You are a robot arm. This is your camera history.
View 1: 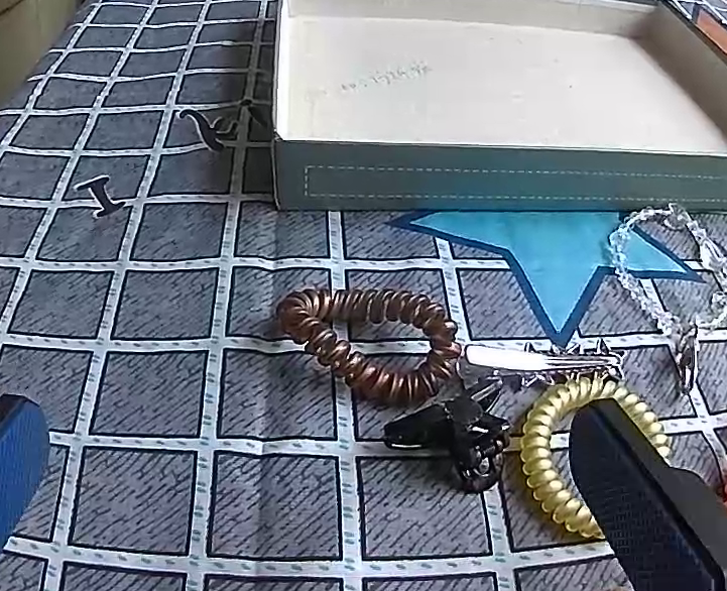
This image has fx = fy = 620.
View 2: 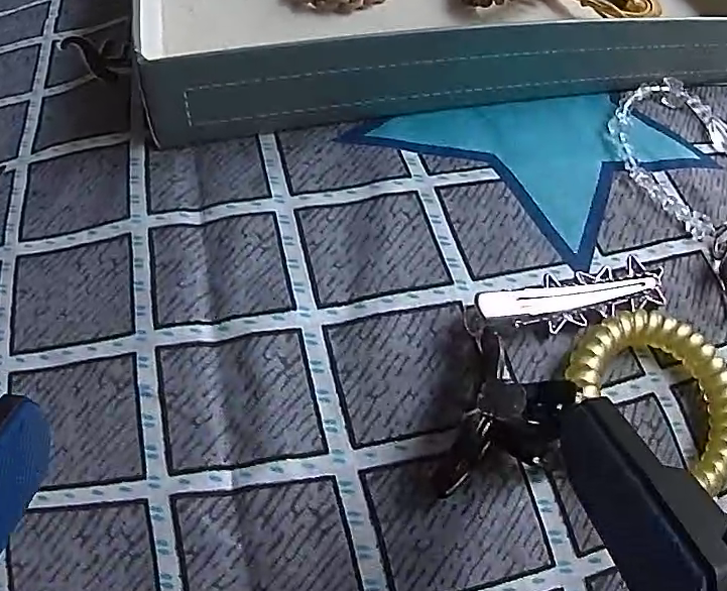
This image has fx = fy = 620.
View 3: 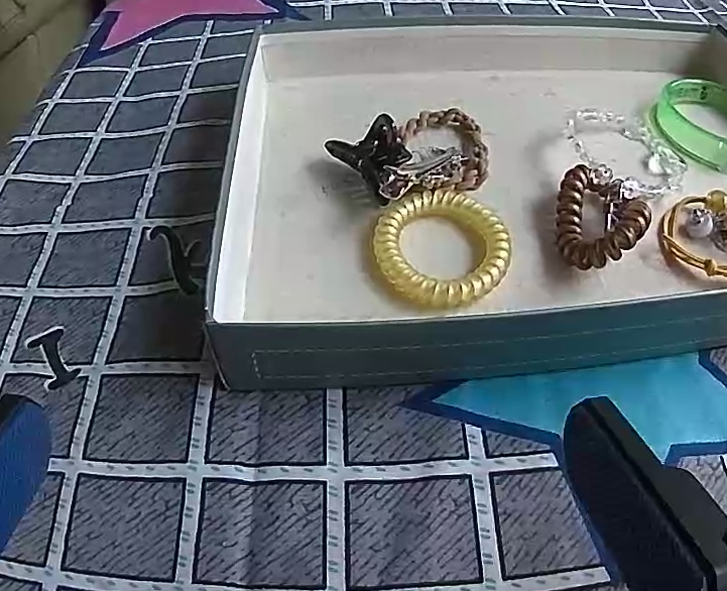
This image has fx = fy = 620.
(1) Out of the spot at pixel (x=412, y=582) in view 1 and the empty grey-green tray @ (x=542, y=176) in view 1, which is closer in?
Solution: It looks like the spot at pixel (x=412, y=582) in view 1 is nearer.
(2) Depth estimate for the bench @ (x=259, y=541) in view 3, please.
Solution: About 16.7 cm.
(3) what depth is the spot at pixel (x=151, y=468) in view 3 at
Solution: Looks like 18.2 cm.
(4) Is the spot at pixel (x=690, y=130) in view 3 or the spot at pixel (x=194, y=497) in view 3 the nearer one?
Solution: The closer one is the spot at pixel (x=194, y=497) in view 3.
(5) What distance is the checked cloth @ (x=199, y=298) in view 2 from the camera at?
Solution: Maybe 16.0 cm.
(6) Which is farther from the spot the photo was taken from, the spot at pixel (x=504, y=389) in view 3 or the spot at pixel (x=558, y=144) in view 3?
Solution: My answer is the spot at pixel (x=558, y=144) in view 3.
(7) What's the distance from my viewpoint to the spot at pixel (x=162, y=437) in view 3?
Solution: Close to 19.0 cm.
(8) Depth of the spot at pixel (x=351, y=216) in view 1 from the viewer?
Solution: Close to 25.9 cm.
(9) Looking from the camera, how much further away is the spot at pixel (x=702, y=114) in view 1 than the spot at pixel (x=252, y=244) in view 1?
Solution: About 10.2 cm further away.
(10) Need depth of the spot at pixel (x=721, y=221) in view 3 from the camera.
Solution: The spot at pixel (x=721, y=221) in view 3 sits about 23.5 cm away.
